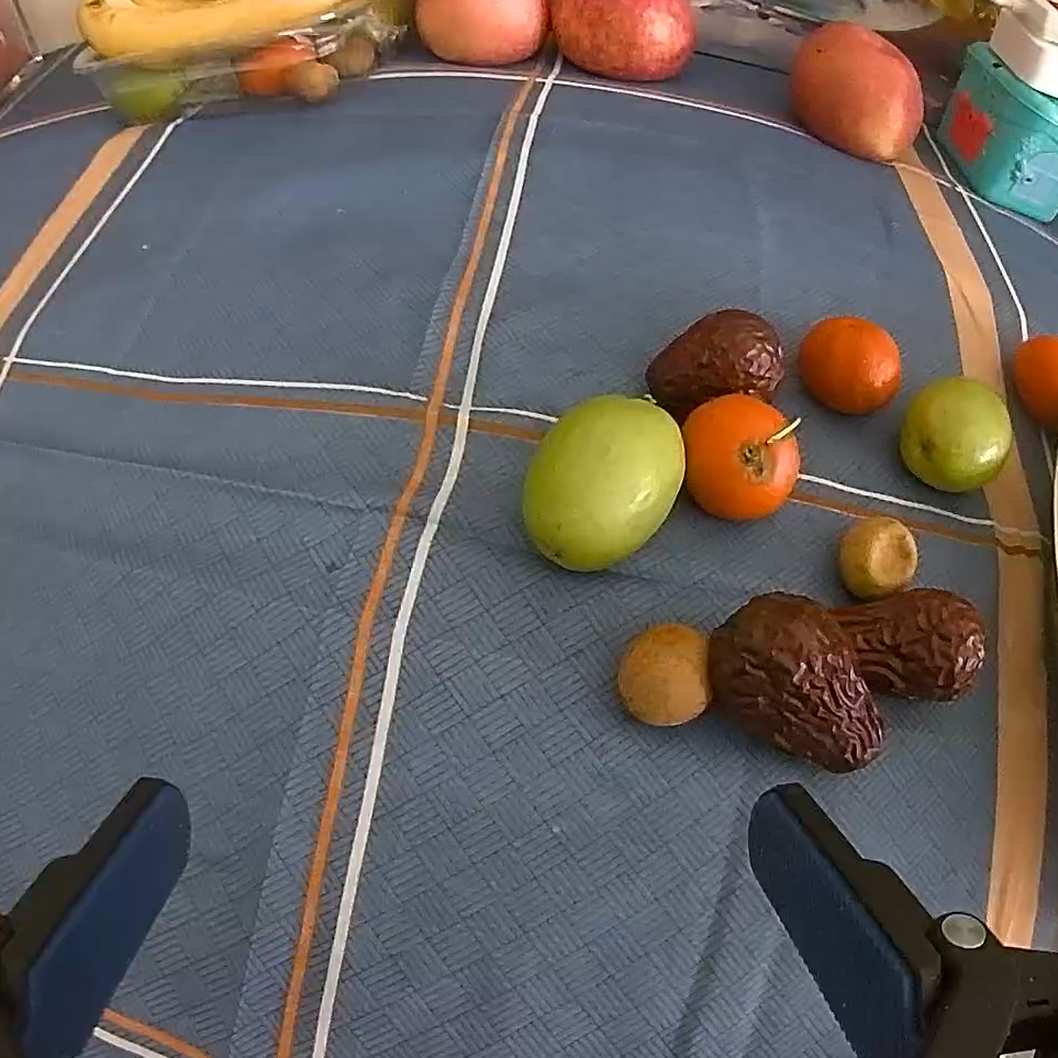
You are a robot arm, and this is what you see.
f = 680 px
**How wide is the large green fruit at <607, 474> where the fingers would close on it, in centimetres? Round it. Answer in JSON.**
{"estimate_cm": 4}

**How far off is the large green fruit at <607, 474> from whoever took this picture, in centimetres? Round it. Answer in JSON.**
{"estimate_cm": 16}

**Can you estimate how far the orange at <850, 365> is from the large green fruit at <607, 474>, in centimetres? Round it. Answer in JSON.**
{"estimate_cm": 10}

